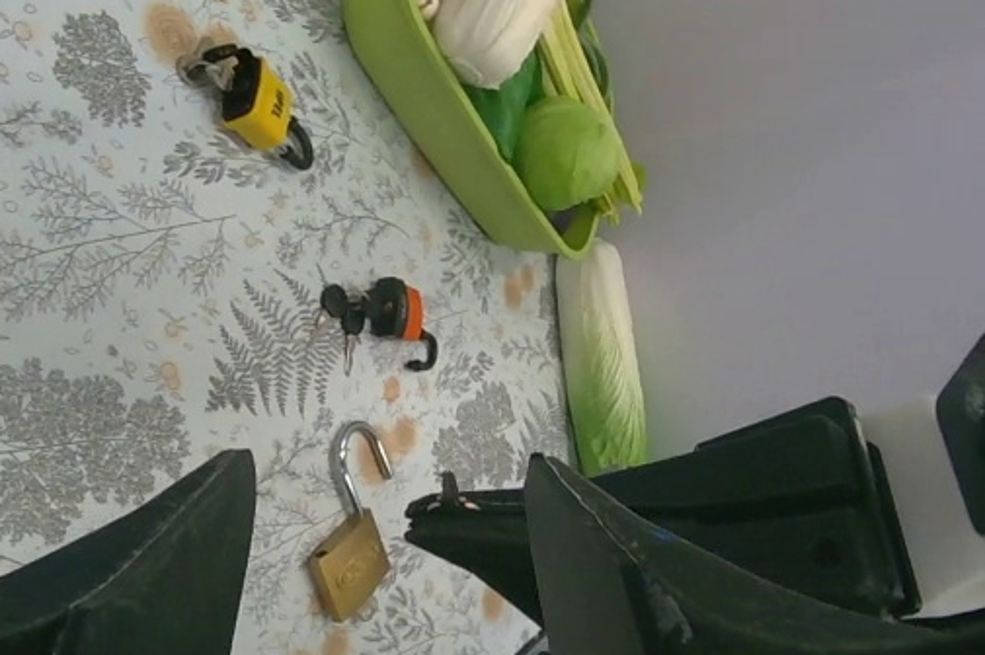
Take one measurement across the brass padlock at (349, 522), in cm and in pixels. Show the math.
Real span ≈ 13.7 cm
Endpoints: (348, 619), (352, 422)
Apparent span = √((352 − 348)² + (619 − 422)²) = 197 px
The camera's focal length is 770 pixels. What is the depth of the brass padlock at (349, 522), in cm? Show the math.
Distance = focal length × real span / apparent span = 770 × 13.7 / 197 = 53.5 cm
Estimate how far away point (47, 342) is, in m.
0.377
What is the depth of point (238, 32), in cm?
49.6
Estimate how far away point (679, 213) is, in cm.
81.6
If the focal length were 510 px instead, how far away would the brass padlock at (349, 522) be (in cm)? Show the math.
Distance = focal length × real span / apparent span = 510 × 13.7 / 197 = 35.5 cm
